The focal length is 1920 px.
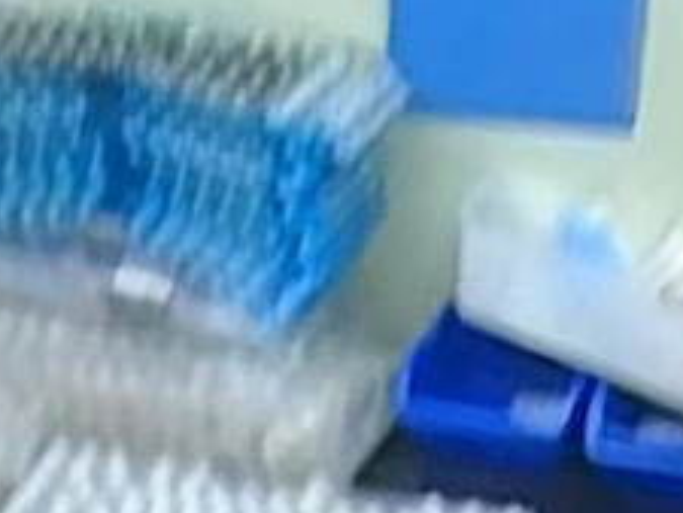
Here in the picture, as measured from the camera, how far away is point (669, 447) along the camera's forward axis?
1240 mm

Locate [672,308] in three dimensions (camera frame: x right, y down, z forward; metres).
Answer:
(0.199, 0.032, 1.189)

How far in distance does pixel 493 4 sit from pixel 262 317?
24.4 centimetres

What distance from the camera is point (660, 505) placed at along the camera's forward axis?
1259 mm

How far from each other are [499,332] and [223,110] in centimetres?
22.7

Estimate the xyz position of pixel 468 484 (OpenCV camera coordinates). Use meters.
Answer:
(0.084, 0.151, 1.278)

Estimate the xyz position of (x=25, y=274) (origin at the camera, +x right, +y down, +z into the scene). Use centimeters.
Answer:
(-21.2, 1.2, 127.9)

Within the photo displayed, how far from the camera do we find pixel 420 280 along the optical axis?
1.259 metres

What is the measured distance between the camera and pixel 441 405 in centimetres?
129.4

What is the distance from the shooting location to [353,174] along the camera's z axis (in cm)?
119.5

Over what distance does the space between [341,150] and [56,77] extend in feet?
0.653

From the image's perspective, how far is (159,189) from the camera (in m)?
1.229

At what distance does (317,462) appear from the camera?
120.5 cm

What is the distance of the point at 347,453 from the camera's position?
123.2cm

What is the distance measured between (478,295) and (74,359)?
27.1 centimetres

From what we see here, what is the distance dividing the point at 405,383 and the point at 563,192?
0.527 feet

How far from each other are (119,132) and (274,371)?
0.599 feet

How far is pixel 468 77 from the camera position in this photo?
4.114ft
